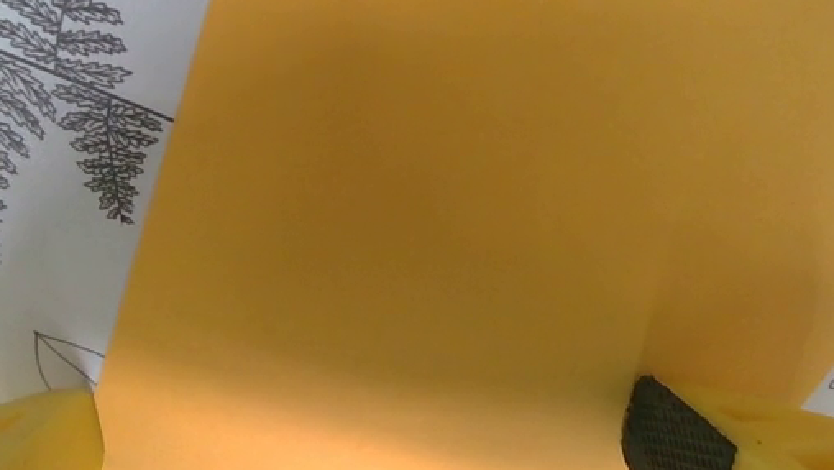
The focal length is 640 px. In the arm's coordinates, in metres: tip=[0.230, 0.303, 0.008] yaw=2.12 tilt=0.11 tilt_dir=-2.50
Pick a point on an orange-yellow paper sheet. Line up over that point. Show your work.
Orange-yellow paper sheet: at (527, 135)
Going straight down, the gripper lands at: (367, 413)
Error right in the picture ≈ 0.020 m
Error up in the picture ≈ 0.042 m
Picture right, in the arm's axes = (cos(yaw), sin(yaw)) = (cos(2.12), sin(2.12)) = (-0.522, 0.853)
Picture up, in the arm's axes = (-sin(yaw), cos(yaw)) = (-0.853, -0.522)
Move = error right * picture right + error up * picture up = 0.020 * (-0.522, 0.853) + 0.042 * (-0.853, -0.522) = (-0.046, -0.005) m
Goal = tip + move = (0.230, 0.303) + (-0.046, -0.005) = (0.184, 0.298) m
Length of the move = sqrt((-0.046)^2 + (-0.005)^2) = 0.046 m
Lined up before the move (within 0.02 m)? 0.046 >= 0.02, so no
